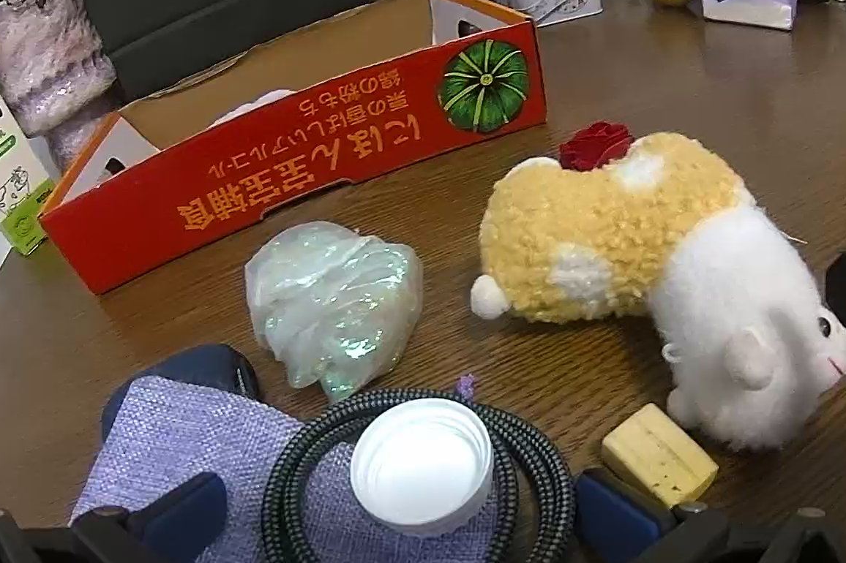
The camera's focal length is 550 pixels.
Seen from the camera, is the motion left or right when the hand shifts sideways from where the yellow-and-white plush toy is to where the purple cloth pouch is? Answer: left
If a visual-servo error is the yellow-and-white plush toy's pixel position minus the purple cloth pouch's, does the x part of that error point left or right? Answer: right
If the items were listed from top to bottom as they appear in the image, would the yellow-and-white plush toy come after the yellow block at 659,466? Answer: no
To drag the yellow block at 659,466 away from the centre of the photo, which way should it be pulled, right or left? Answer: right
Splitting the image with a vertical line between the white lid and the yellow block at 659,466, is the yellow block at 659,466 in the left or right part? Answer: right
